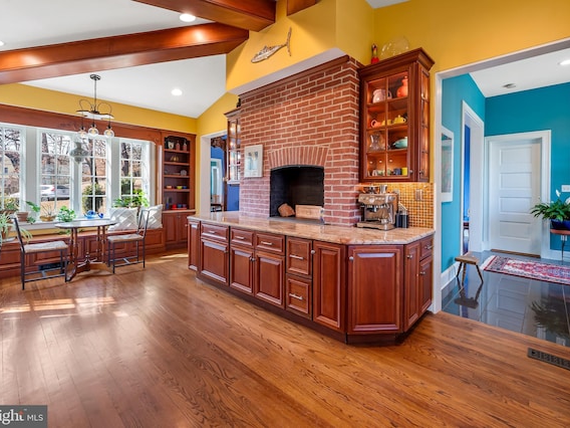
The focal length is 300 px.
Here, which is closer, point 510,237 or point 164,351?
point 164,351

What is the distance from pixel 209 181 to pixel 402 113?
488 cm

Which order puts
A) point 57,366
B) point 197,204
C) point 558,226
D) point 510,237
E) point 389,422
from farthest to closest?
point 197,204 > point 510,237 > point 558,226 > point 57,366 > point 389,422

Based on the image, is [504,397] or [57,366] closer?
[504,397]

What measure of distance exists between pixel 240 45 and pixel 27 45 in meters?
2.52

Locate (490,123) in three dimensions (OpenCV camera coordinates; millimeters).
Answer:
(3967, -1753, 5598)

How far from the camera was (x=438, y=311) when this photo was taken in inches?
119

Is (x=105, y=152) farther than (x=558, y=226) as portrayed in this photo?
Yes

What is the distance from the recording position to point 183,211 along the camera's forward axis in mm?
6639

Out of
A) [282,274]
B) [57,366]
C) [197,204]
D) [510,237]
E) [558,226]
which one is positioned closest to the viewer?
[57,366]

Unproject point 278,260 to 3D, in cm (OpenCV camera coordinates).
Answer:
(-6, 45, 291)

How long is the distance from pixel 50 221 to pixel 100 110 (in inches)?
83.0

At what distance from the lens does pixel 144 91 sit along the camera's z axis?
5364 millimetres

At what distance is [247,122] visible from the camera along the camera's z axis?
4273mm

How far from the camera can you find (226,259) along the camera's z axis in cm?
359

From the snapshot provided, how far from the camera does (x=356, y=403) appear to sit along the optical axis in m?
1.75

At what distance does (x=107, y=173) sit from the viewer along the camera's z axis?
19.4ft

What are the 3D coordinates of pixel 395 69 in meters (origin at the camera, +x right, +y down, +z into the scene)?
(1.07, -1.39, 2.84)

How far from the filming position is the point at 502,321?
9.12ft

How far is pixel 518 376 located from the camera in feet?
6.40

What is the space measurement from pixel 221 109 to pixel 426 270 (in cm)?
484

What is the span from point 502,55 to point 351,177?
1612 mm

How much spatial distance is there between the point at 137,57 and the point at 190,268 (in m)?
2.79
